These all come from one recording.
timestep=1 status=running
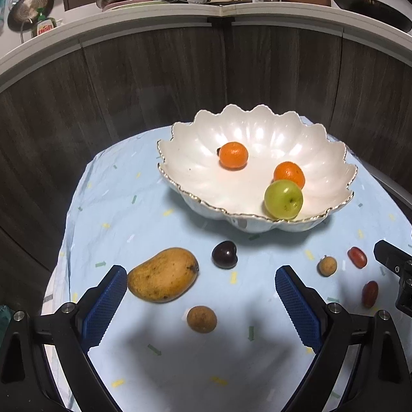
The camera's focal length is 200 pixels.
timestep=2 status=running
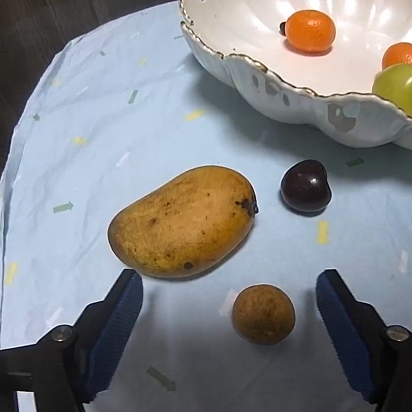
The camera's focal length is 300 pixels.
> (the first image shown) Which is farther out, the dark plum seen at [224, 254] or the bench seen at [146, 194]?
the bench
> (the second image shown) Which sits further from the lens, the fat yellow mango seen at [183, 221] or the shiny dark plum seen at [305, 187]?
the shiny dark plum
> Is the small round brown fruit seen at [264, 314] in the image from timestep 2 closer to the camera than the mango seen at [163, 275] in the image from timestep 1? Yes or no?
yes
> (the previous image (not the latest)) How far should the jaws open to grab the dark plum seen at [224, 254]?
around 2.6cm
